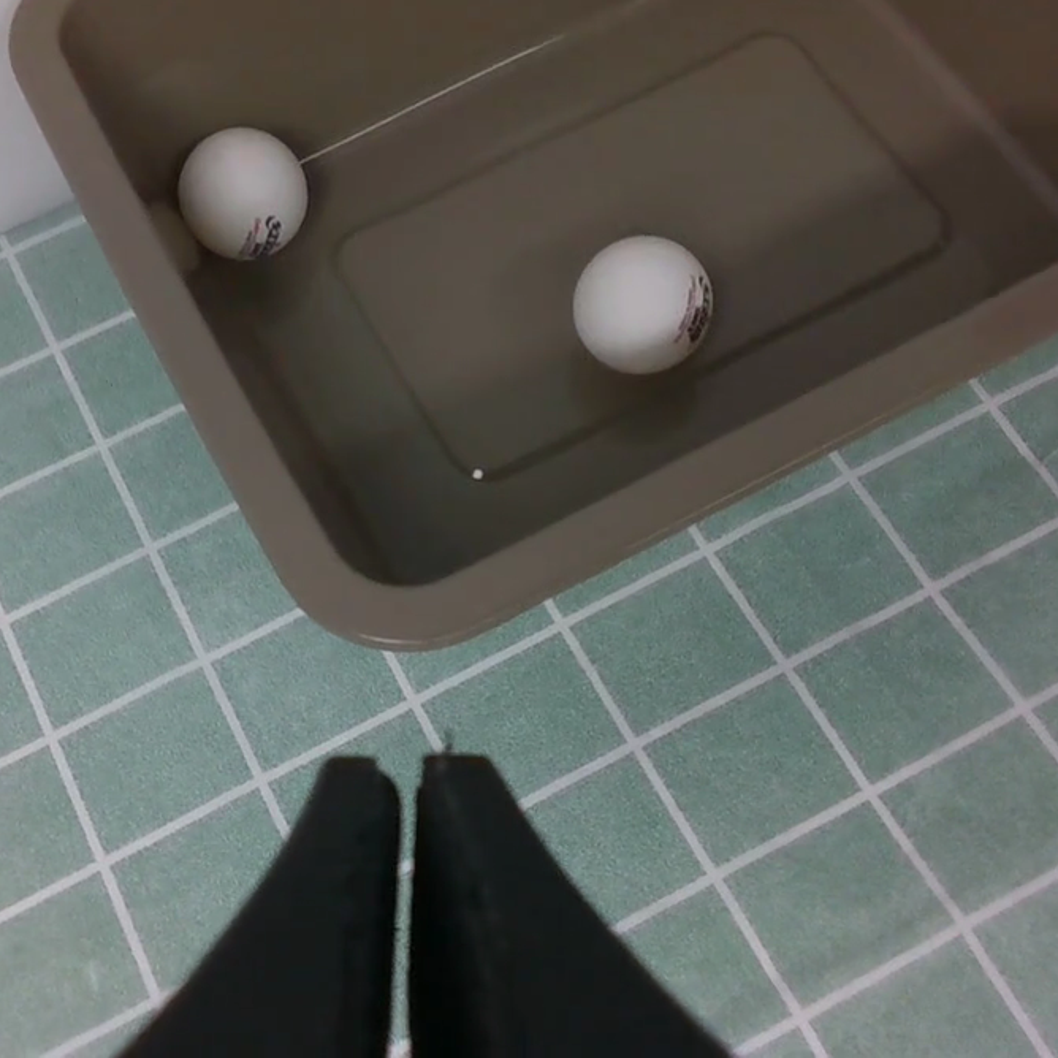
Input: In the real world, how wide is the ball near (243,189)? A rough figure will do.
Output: I'd estimate 4 cm.
